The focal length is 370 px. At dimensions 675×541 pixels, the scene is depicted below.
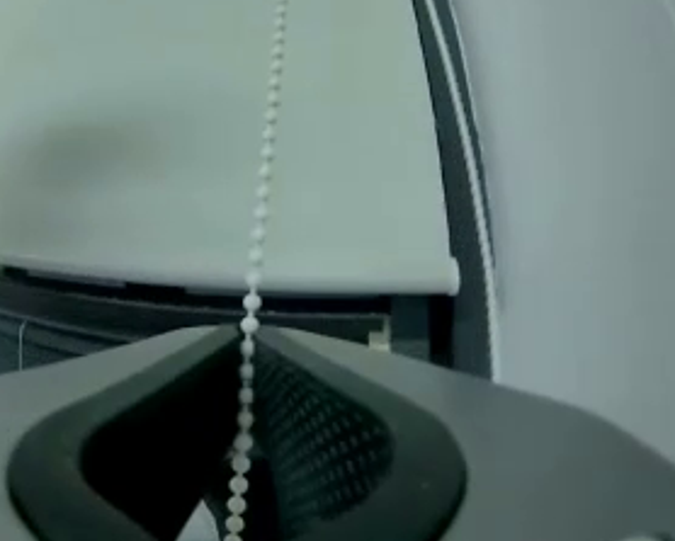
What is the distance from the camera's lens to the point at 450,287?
27.9cm

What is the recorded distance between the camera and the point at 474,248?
0.891 feet

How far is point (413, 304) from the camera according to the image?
0.29 m

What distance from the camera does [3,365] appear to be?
1.145 feet

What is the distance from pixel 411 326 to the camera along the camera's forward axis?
0.29m

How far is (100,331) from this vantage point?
0.33 m
